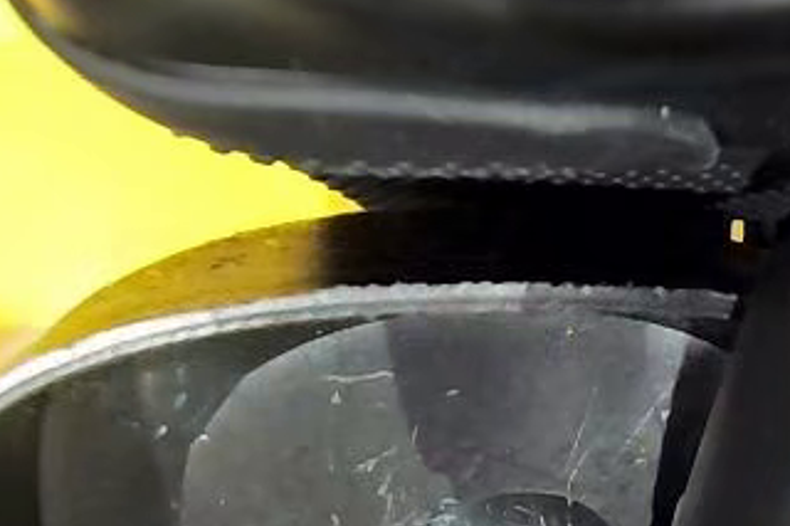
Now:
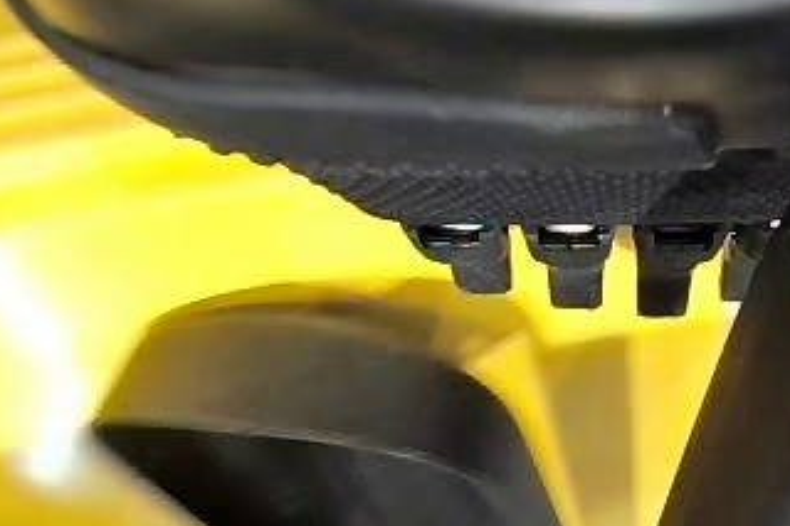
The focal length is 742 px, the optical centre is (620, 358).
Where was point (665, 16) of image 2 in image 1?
moved
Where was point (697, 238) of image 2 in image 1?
moved
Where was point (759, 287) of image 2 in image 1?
on the gripper
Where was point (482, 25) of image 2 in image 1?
on the gripper
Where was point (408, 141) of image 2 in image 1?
on the gripper
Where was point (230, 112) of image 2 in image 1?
on the gripper
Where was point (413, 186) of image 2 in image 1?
on the gripper
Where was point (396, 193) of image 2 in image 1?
on the gripper
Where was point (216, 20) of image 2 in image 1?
on the gripper
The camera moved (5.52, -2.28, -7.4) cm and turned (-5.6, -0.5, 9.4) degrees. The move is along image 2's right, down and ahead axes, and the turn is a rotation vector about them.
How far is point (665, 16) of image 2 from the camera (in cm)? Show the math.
Match in image 1: it moved, so can't triangulate
Depth ≈ 5.2 cm
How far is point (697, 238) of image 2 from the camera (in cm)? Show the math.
Match in image 1: it moved, so can't triangulate
Depth ≈ 11.3 cm
